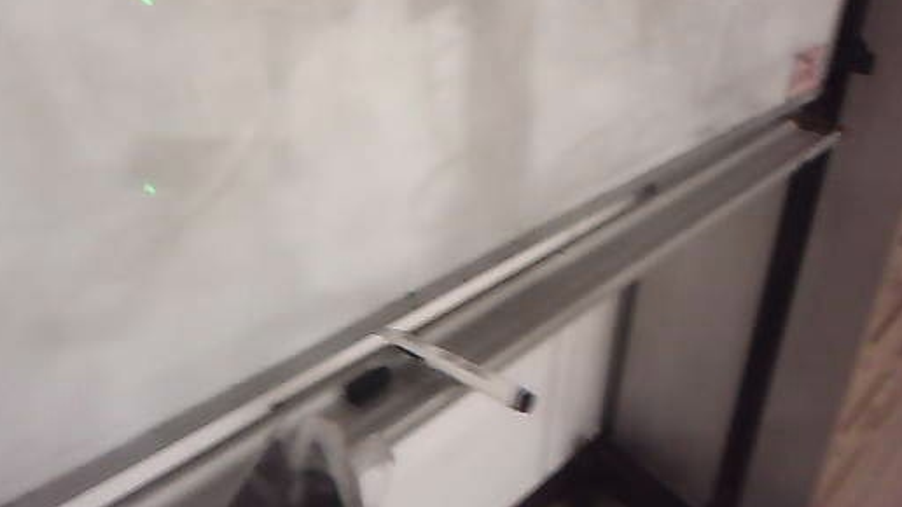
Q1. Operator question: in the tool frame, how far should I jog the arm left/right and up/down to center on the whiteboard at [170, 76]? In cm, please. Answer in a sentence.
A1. The in-plane displacement from the gripper axis to the whiteboard at [170, 76] amounts to 9.0 centimetres left and 8.0 centimetres down.

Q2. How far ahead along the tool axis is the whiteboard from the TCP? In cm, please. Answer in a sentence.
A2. The along-axis distance from the fingertips to the whiteboard works out to 29.5 centimetres.

